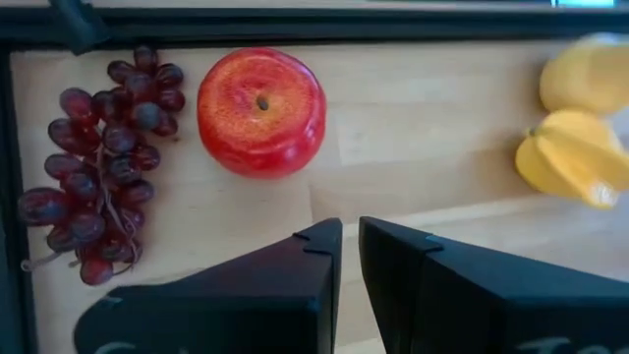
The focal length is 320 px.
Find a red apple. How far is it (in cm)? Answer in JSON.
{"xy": [260, 102], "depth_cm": 17.6}
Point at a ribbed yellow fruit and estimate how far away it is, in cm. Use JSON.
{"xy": [571, 155], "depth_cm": 24.9}
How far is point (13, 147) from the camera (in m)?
0.199
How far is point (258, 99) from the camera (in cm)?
17.6
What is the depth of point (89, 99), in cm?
18.2
